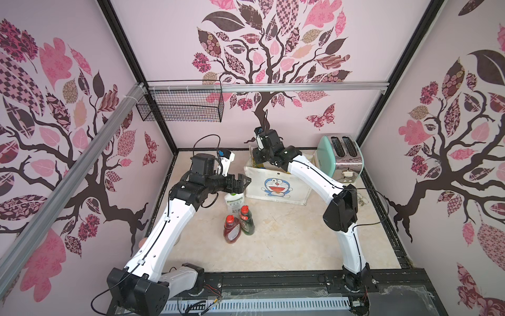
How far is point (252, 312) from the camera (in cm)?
69.6
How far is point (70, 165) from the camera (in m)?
0.570
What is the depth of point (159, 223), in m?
0.453
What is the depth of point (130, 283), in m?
0.429
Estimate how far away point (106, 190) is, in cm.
71.3
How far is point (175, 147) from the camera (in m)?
1.239
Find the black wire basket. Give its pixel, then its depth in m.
(201, 100), 0.972 m
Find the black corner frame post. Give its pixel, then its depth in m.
(126, 44), 0.776 m
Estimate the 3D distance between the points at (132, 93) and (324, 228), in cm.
106.2
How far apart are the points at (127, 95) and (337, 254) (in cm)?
114.4
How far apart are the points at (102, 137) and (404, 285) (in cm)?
125.7
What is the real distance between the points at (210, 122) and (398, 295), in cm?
105.2
